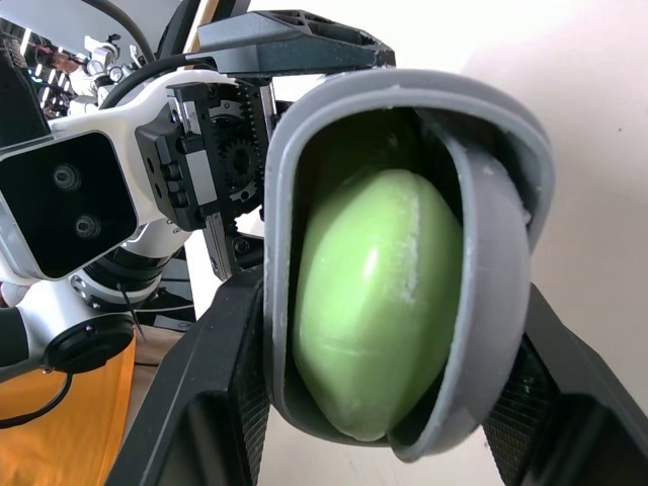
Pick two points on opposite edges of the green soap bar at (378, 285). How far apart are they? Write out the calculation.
Real size ≈ 4.4 cm
Opposite edges: (360, 439), (392, 170)
Size in the image = √((392 - 360)² + (439 - 170)²) = 271 px
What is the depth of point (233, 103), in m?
0.146
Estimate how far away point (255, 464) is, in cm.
6.5
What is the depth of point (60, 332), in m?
0.296
